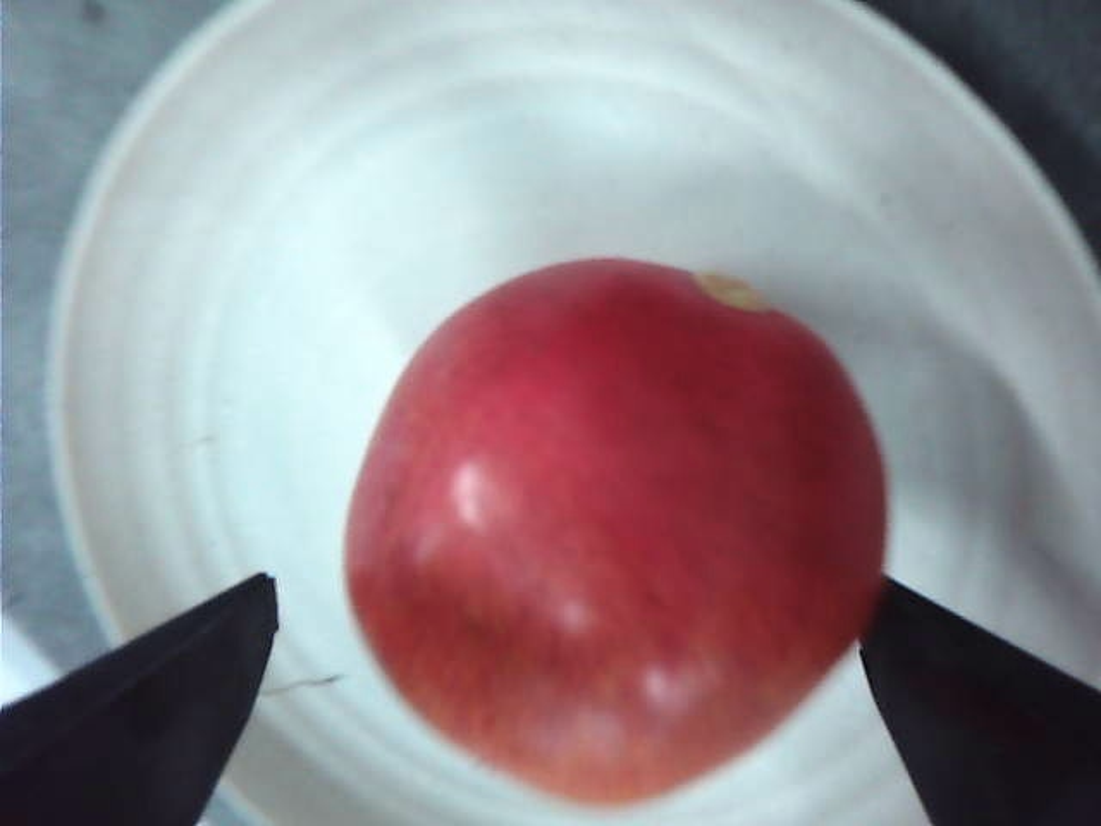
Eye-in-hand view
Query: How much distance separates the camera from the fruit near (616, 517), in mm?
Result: It's roughly 90 millimeters from the lens.
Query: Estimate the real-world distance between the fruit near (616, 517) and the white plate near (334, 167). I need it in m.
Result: About 0.105 meters.
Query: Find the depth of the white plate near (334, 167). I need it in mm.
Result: Approximately 158 millimeters.
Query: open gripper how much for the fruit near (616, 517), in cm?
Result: Just about 6.8 centimeters.
